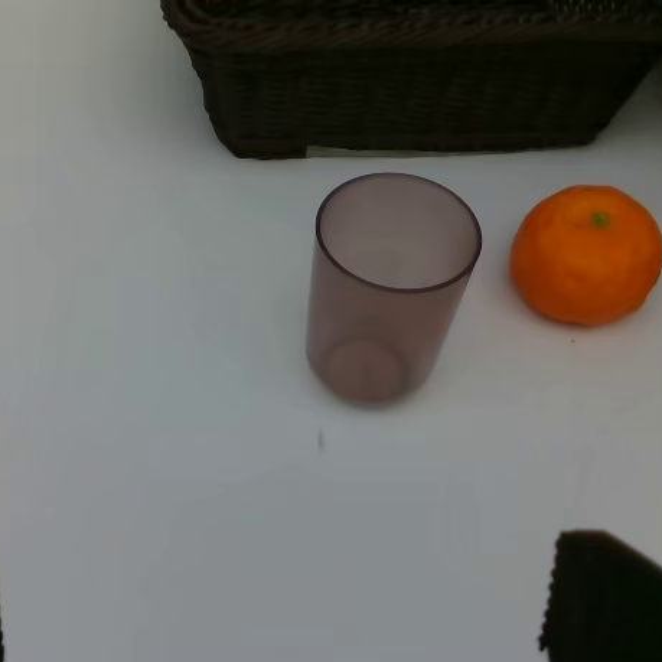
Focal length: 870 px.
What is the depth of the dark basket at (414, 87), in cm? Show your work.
Physical size ≈ 24.0 cm
Edges: (199, 80), (642, 80)
Size in pixels = 642 − 199 = 443 px
Depth = focal length × physical size / size in pixels = 870 × 24.0 / 443 = 47.1 cm
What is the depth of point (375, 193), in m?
0.39
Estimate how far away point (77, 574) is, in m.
0.38
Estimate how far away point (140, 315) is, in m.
0.46
